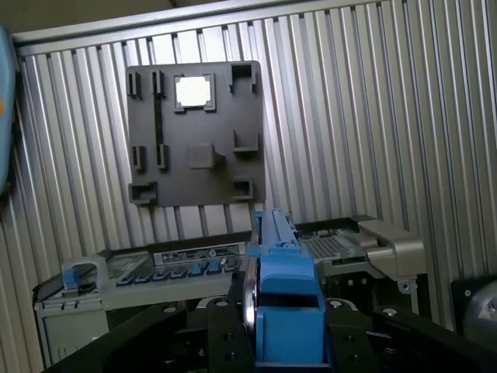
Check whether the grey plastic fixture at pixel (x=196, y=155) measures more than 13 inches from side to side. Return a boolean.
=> false
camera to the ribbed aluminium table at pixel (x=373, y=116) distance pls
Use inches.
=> Somewhere near 18.6 inches.
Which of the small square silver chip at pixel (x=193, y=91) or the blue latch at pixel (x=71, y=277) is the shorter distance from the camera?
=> The closer one is the blue latch.
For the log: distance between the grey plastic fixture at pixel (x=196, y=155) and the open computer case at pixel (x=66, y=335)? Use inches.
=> Around 9.3 inches, point to point.
